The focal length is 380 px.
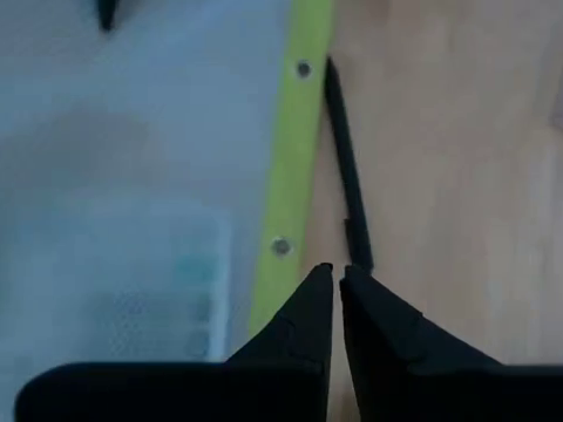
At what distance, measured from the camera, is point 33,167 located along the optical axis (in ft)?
0.727

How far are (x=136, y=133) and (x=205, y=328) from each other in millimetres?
122

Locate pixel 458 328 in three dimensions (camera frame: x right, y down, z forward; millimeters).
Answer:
(116, 78, 245)

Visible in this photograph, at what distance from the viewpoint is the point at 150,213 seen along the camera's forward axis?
0.227 m

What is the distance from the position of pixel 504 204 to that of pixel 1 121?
1.032 feet

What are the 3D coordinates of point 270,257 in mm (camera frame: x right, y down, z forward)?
(-7, 28, 235)

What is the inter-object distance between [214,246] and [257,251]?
0.026 metres

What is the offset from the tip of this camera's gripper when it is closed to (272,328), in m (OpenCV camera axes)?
(-0.017, 0.002, -0.041)

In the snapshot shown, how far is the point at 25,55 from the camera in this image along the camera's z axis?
226 millimetres

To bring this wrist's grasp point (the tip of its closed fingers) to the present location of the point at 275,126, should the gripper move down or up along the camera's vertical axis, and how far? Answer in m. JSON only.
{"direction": "up", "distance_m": 0.072}

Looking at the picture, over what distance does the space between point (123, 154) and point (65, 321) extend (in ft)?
0.329

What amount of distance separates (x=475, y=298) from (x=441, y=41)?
0.566 feet

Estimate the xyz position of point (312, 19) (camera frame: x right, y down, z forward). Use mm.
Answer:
(20, -123, 244)

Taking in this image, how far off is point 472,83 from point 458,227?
9.8 cm

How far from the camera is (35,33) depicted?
0.228m

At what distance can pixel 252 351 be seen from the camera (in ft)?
0.201

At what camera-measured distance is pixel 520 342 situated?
24.8 cm

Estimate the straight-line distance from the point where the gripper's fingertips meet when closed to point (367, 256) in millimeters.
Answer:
137

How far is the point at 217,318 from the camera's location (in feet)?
0.746

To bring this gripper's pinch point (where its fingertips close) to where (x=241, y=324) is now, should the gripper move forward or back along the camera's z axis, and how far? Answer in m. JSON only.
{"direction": "forward", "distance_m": 0.121}

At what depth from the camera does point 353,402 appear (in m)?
0.239

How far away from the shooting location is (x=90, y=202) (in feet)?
0.731
